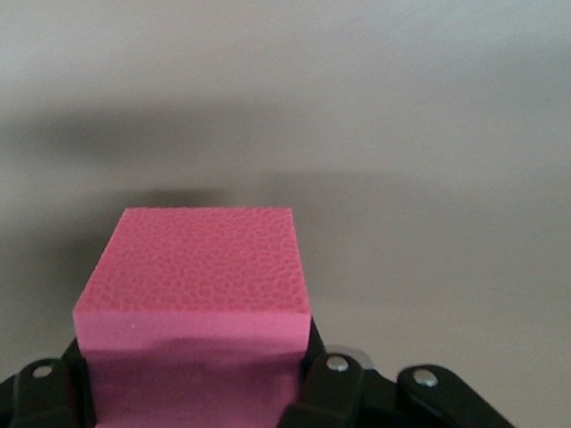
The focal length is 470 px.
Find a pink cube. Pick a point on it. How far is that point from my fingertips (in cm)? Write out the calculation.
Where the fingertips would meet: pixel (203, 318), depth ≈ 16.4 cm
Pink cube: pixel (192, 309), depth ≈ 11.5 cm
Forward = object depth − fingertip depth = 11.5 − 16.4 = -4.9 cm
Right of the fingertips ≈ 0.0 cm
Down from the fingertips ≈ -2.0 cm
Straight-line distance = √(forward² + right² + down²) = √((-4.9)² + 0.0² + (-2.0)²) = 5.3 cm
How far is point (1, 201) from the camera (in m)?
0.266
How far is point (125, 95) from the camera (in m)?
0.247
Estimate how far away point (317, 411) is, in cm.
8.9
